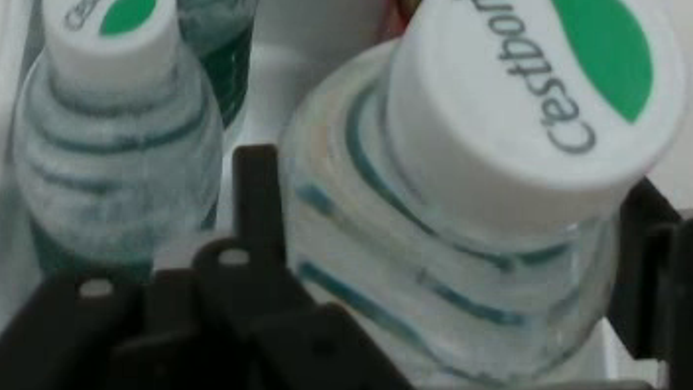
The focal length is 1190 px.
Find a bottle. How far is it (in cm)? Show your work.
Pixel: (117, 121)
Opposite edges: (17, 108), (219, 120)
Span in the image = sqrt((219 - 17)^2 + (120 - 108)^2) = 202 px
Physical span: about 5.5 cm
Distance from the camera = focal length * physical span / span in the image = 1190 * 5.5 / 202 = 32.4 cm
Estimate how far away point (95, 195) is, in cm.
31.8
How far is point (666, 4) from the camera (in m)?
0.525
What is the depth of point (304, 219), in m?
0.167
